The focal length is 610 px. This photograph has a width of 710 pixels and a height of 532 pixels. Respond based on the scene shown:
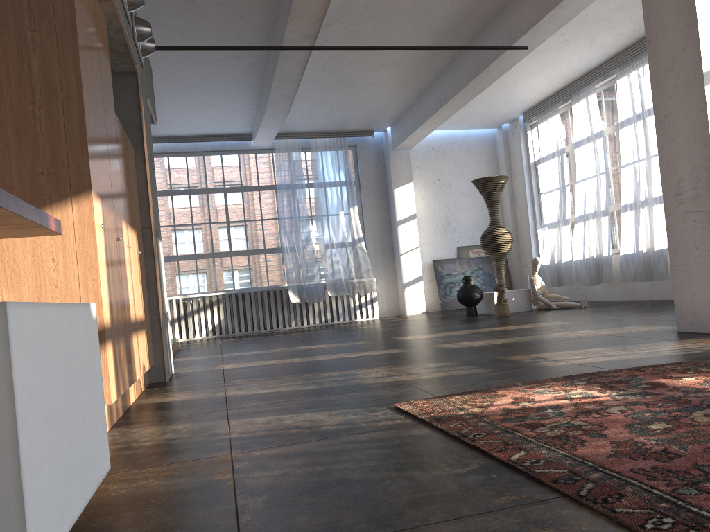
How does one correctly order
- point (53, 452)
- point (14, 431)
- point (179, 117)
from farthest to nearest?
point (179, 117) → point (53, 452) → point (14, 431)

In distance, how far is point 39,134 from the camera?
3119 millimetres

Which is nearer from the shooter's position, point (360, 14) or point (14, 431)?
point (14, 431)

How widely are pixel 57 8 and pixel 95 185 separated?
3.01 ft

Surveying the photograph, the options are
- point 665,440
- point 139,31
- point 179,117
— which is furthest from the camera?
point 179,117

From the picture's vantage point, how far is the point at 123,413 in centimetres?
384

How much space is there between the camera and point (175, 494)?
80.4 inches

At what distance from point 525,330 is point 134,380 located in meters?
4.23

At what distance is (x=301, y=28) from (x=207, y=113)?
469 centimetres

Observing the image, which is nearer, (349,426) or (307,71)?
(349,426)

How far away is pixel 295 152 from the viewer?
497 inches

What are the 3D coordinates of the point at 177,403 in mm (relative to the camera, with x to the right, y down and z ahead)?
(-1332, 812, 4012)

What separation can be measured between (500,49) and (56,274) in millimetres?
5944

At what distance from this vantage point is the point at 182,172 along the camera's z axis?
12209 millimetres

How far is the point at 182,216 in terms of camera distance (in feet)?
39.9

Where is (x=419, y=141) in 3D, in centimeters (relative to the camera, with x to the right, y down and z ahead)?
(76, -275, 1226)

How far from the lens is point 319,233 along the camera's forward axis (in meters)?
12.6

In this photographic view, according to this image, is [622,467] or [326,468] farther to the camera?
[326,468]

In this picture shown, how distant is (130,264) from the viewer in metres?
4.40

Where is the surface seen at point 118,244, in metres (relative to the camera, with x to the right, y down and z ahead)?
(-1.68, -0.22, 3.92)

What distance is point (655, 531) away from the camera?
1.37m

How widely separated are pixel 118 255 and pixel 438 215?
10.2 meters

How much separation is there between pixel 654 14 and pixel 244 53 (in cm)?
528
